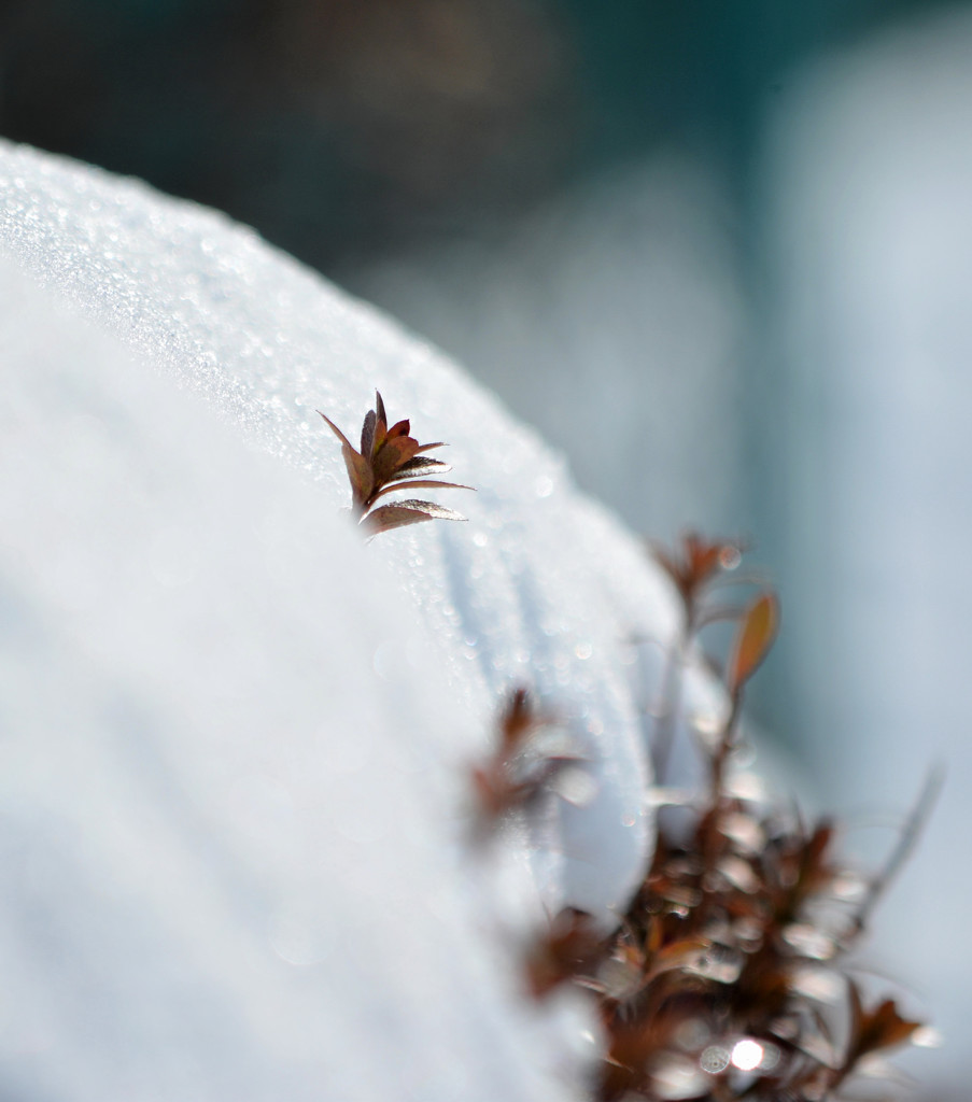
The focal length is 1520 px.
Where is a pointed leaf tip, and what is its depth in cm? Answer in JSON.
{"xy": [752, 639], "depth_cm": 34.5}
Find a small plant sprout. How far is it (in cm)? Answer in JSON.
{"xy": [391, 472], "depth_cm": 27.4}
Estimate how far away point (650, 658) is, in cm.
39.6
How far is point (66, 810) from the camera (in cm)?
21.0
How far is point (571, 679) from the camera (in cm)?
31.2
